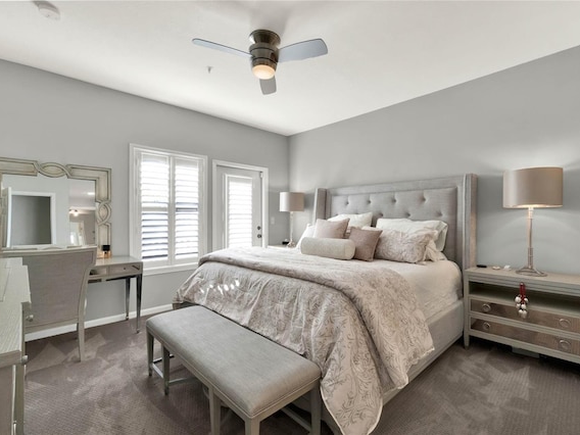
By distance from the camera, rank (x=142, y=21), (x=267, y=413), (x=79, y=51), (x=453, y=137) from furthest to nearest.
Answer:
(x=453, y=137), (x=79, y=51), (x=142, y=21), (x=267, y=413)

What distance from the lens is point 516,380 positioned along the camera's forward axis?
6.94ft

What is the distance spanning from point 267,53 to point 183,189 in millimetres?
2410

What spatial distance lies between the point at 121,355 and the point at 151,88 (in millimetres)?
2830

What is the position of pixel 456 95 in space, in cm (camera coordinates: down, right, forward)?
(-136, 186, 311)

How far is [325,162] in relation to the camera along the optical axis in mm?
4609

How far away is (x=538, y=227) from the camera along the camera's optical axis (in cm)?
257

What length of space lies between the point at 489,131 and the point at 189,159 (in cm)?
366

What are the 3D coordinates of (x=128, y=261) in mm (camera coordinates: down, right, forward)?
(470, -1707, 3106)

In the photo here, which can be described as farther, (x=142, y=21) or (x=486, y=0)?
(x=142, y=21)

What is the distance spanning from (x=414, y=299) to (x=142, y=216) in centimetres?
325

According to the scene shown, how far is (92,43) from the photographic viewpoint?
2515 millimetres

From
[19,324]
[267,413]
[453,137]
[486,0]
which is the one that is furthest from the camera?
[453,137]

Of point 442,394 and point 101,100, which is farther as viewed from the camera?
point 101,100

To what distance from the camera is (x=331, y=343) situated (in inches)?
60.4

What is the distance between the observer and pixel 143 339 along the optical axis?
2.97m

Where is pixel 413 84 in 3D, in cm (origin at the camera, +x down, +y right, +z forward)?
(-147, 136, 311)

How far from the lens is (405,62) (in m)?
2.68

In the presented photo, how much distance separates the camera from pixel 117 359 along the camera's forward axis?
2558mm

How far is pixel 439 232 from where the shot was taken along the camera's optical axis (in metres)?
3.02

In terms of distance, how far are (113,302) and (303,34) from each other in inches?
138

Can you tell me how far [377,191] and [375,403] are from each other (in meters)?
2.70

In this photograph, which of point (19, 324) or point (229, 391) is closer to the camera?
point (19, 324)
